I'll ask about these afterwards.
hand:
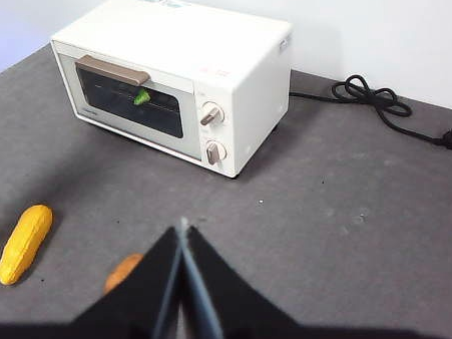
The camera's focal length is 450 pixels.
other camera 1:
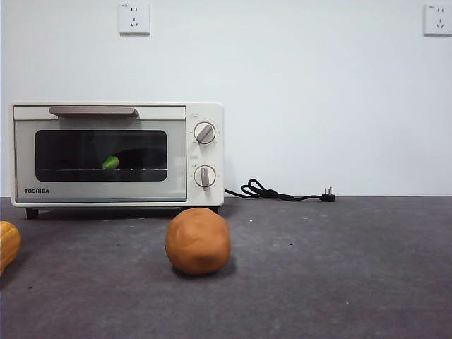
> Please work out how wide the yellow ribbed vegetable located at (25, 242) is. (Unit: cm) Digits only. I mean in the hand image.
5
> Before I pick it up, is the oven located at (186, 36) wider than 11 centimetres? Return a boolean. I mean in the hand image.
True
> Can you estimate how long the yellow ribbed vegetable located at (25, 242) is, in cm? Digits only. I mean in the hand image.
13
